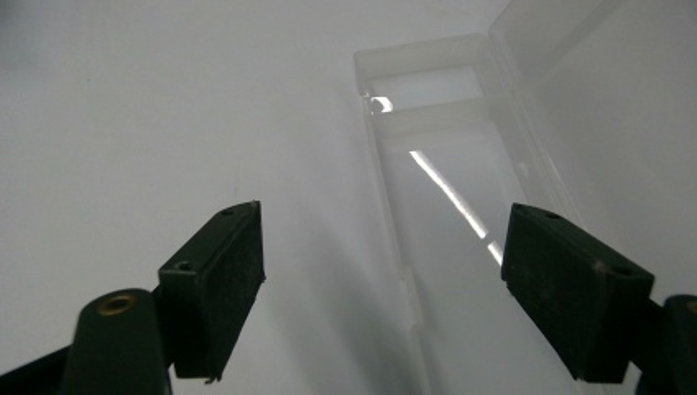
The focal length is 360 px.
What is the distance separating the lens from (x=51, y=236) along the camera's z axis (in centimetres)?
17.6

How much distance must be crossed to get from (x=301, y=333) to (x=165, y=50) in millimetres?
196

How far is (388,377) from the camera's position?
143 millimetres

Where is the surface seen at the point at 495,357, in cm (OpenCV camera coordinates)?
(6.0, 6.5, 14.4)

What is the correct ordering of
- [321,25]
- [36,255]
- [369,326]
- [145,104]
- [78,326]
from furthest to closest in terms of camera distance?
[321,25] → [145,104] → [36,255] → [369,326] → [78,326]

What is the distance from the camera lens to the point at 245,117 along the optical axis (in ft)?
0.661

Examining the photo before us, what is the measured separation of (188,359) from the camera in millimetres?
70

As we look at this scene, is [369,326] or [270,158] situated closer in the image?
[369,326]

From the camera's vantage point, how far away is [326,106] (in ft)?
0.662

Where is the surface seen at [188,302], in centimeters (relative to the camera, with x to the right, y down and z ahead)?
(-3.0, 1.9, 6.6)

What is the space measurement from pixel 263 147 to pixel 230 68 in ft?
0.210

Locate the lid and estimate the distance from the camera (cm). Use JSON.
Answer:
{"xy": [592, 107], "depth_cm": 19.2}

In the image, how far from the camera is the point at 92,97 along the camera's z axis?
213mm

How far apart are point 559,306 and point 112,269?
0.182 meters

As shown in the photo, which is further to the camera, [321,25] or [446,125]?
[321,25]

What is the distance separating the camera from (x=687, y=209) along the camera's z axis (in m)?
0.165

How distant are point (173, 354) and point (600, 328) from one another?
0.083 m

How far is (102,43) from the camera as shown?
0.233 meters
